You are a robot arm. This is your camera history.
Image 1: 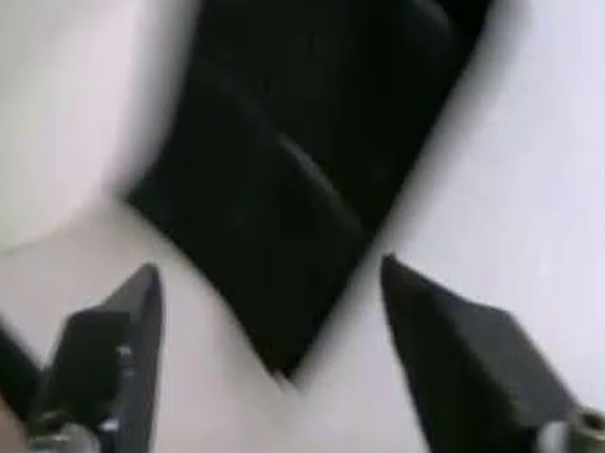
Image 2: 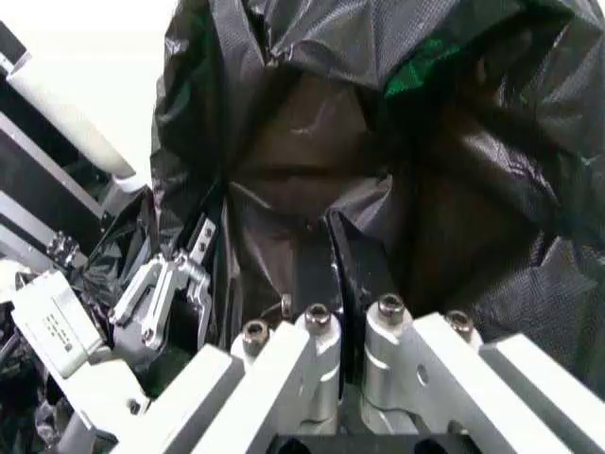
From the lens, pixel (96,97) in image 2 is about 67.1 centimetres away.
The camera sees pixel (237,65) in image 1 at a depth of 44.8 centimetres.
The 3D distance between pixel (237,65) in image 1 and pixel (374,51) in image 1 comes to 10.0 centimetres.
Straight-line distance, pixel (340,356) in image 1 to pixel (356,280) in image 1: 5.9 centimetres.
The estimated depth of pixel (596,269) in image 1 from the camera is 46.6 centimetres.
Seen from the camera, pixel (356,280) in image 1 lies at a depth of 45.7 centimetres.
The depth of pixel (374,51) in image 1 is 42.9 centimetres.
